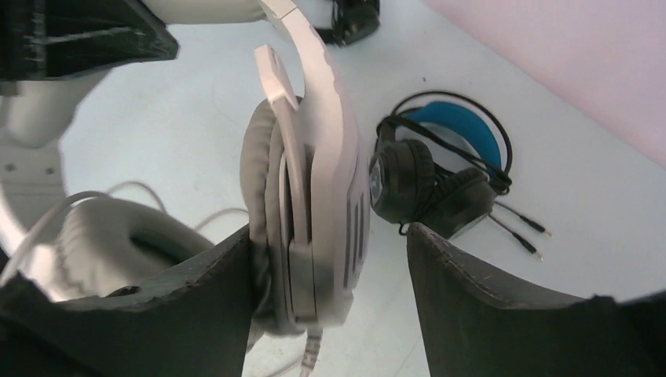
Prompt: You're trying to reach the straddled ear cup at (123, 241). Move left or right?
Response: left

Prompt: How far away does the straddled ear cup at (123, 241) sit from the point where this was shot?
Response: 6.1 inches

